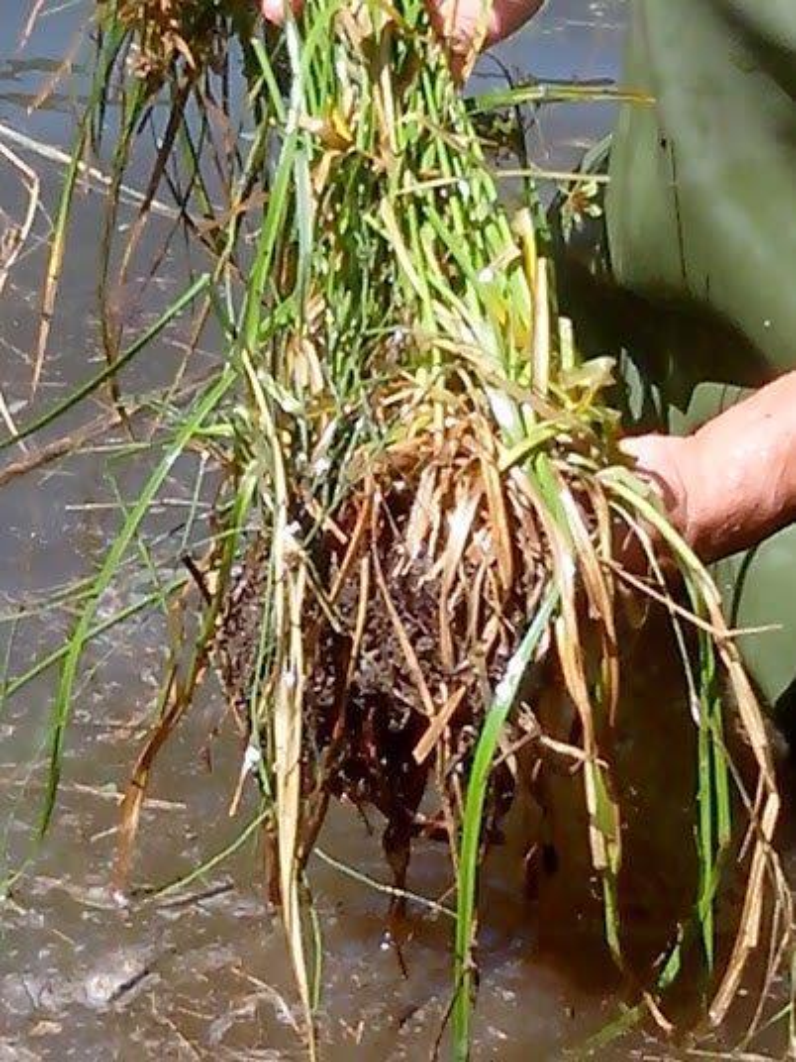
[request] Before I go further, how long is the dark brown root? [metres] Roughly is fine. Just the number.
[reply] 0.2
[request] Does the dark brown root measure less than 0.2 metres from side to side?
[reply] Yes.
